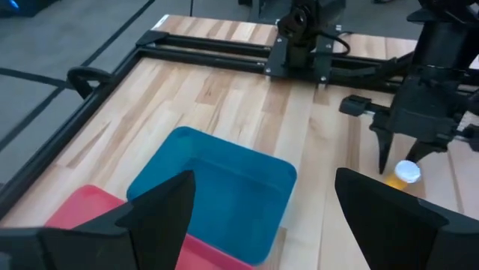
<question>Operator question: how far should I jog the arm left/right and up/down to center on the pink bin seen at (x=90, y=202)? Report lengths in inches.</question>
<answer>Shift 8.3 in left and 5.3 in down.</answer>
<question>How far must the arm move sideways so the gripper is aligned with the blue bin seen at (x=245, y=179)? Report lengths in inches.</question>
<answer>From here, 0.2 in left.</answer>
<question>Depth estimate for the pink bin seen at (x=90, y=202), please. Report lengths in inches.</question>
<answer>12.5 in from the camera.</answer>
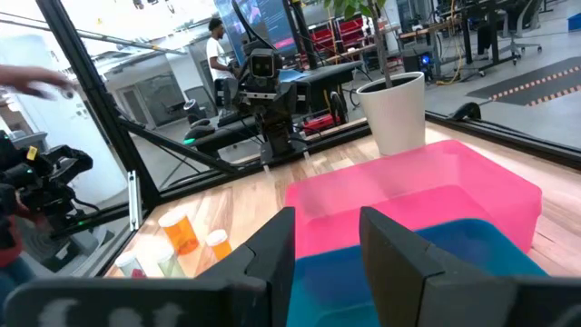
<question>Operator question: how far should I jog the arm left/right and up/down to center on the white cap seen at (x=216, y=237)? Report lengths in inches.</question>
<answer>Shift 4.7 in left and 6.8 in down.</answer>
<question>How far must the arm move sideways so the gripper is aligned with the pink bin seen at (x=432, y=185)? Report lengths in inches.</question>
<answer>From here, 8.1 in right.</answer>
<question>Depth estimate for the white cap seen at (x=216, y=237), please. Report lengths in inches.</question>
<answer>15.9 in from the camera.</answer>
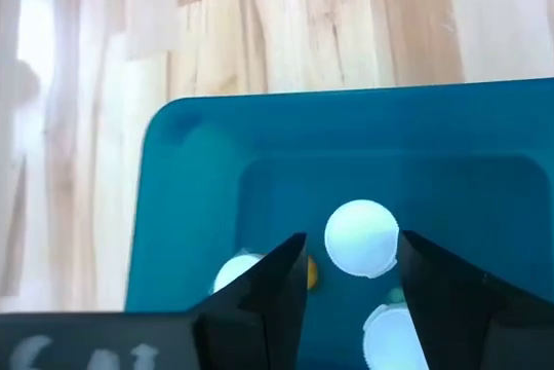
<question>Operator question: how far should I jog the arm left/right and up/down to center on the white cap seen at (x=393, y=353)? Report lengths in inches.</question>
<answer>Shift 0.5 in right and 1.2 in down.</answer>
<question>How far must the arm move sideways so the gripper is aligned with the blue bin seen at (x=500, y=163)? Report lengths in inches.</question>
<answer>From here, 3.1 in right.</answer>
<question>Depth estimate for the white cap seen at (x=393, y=353), please. Report lengths in inches.</question>
<answer>4.2 in from the camera.</answer>
